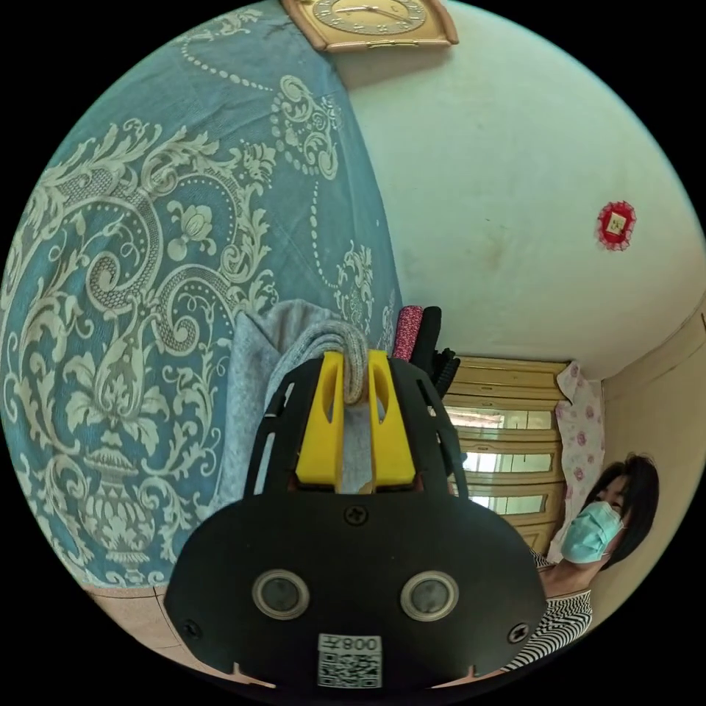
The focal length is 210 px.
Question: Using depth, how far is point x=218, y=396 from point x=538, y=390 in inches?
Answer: about 93.2 inches

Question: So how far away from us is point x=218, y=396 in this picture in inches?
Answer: about 7.3 inches

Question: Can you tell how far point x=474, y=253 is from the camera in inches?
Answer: about 33.2 inches

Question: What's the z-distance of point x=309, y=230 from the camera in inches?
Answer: about 12.3 inches

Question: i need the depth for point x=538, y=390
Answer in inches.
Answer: about 59.9 inches

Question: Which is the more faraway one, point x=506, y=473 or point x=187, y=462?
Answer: point x=506, y=473

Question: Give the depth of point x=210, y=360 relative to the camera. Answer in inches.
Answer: about 6.9 inches

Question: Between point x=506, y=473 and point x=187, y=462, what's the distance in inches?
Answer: about 88.6 inches

